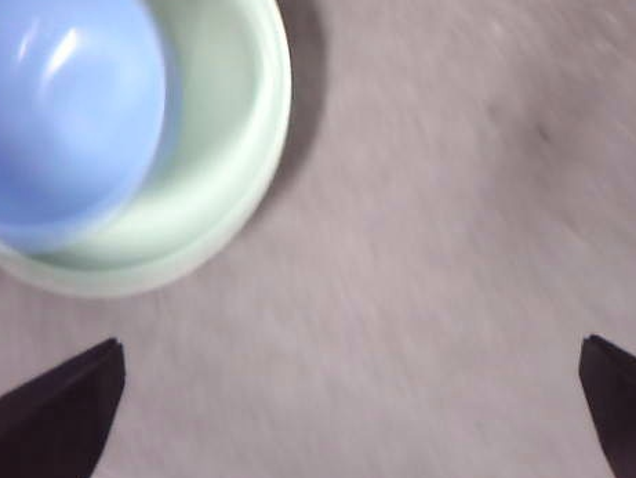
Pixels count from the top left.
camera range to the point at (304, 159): 32 centimeters.
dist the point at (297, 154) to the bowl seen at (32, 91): 14 centimeters.
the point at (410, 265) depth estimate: 31 centimeters.
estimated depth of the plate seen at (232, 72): 31 centimeters.
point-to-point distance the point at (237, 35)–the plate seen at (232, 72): 2 centimeters.
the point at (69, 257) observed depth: 34 centimeters.
